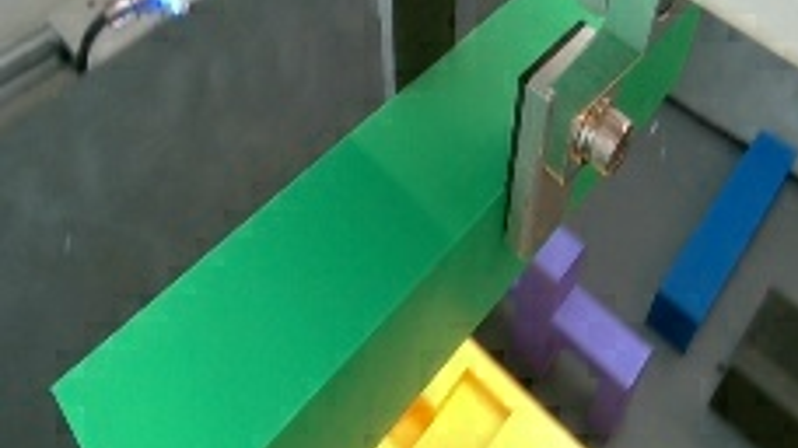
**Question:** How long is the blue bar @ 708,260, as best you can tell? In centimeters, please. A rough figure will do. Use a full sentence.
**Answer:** The physical length of the blue bar @ 708,260 comes to roughly 19cm.

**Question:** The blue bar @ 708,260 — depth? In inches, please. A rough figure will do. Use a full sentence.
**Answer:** The estimated depth of the blue bar @ 708,260 from the camera is 18in.

